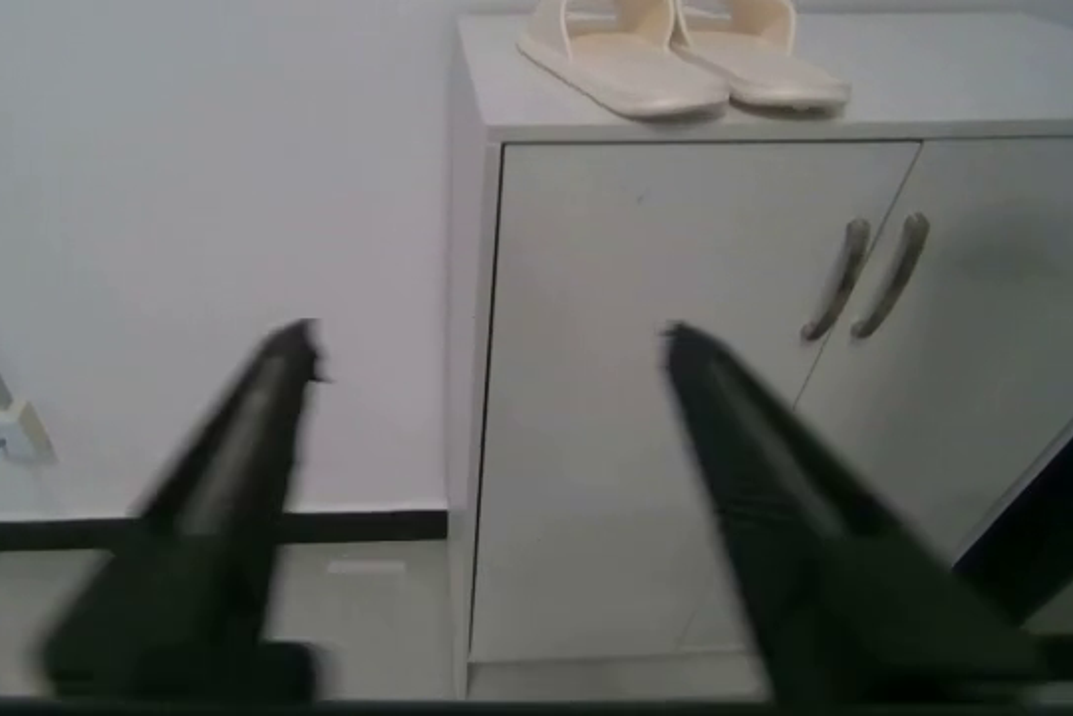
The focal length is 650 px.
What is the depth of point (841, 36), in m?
0.47
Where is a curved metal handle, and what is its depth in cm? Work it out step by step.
Pixel: (851, 259)
Endpoints: (814, 339), (866, 221)
Apparent size = sqrt((866 - 814)**2 + (339 - 221)**2) = 129 px
True size ~ 7.4 cm
Distance = focal length * true size / apparent size = 650 * 7.4 / 129 = 37.3 cm
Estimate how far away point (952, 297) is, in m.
0.40
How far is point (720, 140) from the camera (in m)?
0.32
